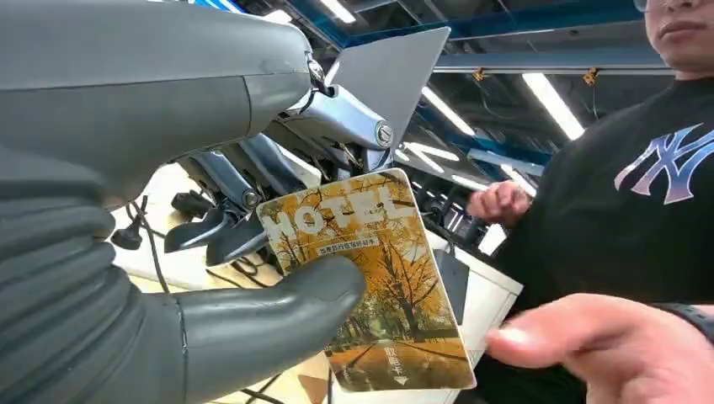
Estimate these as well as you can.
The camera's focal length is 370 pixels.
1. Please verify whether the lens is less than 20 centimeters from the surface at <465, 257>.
No.
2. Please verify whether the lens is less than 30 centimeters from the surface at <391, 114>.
No.
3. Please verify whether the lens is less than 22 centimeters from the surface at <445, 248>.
No.
